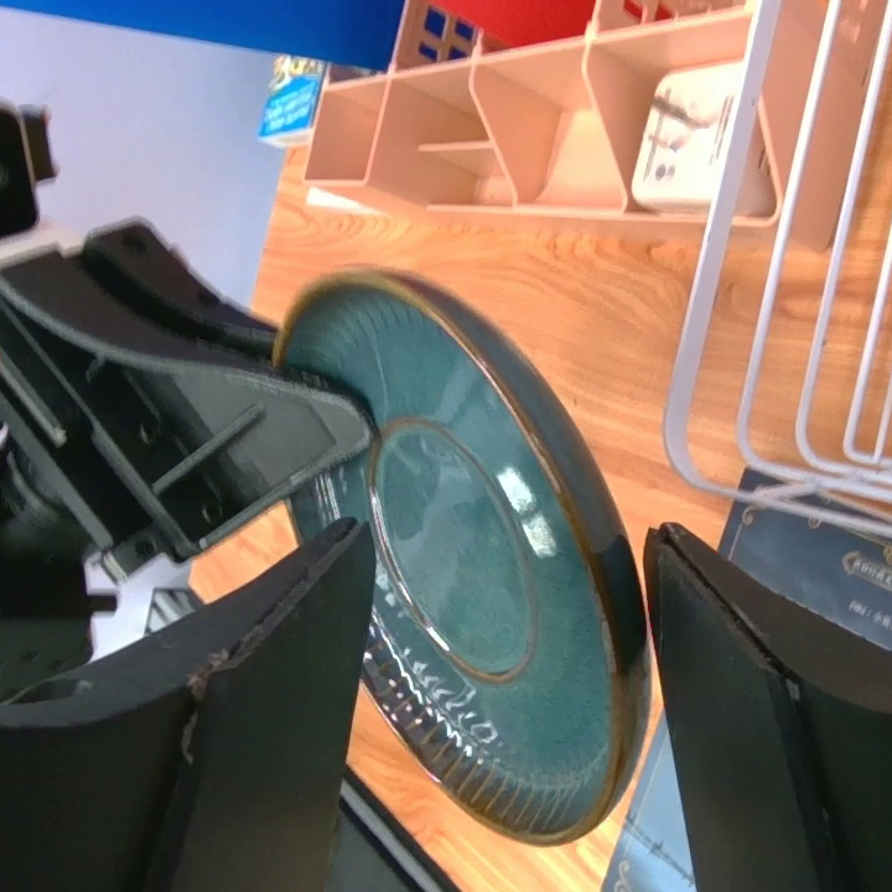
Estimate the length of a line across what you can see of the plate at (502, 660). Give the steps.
Real size: about 12.8 cm
Edge pixels: (346, 273), (593, 826)
Size in pixels = sqrt((593 - 346)^2 + (826 - 273)^2) = 606 px
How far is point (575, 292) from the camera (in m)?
0.449
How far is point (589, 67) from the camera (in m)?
0.337
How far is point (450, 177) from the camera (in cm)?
49.0
